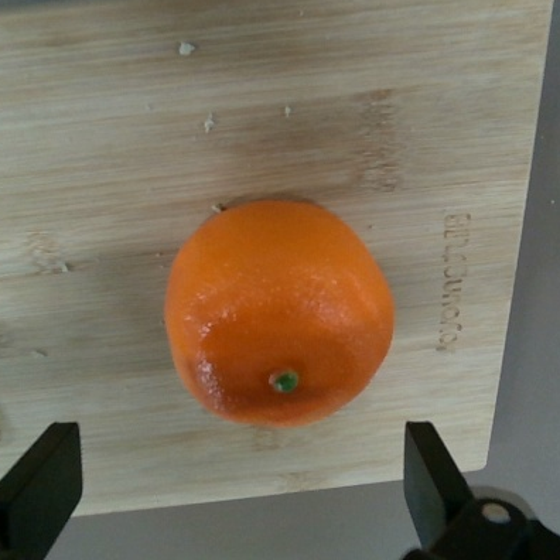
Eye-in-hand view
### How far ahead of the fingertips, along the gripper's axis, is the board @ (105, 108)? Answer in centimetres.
1.9 cm more.

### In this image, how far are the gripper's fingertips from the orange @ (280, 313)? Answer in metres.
Distance is 0.040 m.

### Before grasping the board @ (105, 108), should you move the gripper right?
no

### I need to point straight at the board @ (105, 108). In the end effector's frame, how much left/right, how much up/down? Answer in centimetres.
Move 4.5 cm to the left and 9.9 cm up.

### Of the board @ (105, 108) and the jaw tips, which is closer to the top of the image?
The board @ (105, 108) is closer to the top edge than the jaw tips.

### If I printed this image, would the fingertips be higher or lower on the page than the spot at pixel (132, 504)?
The fingertips are higher in the image.

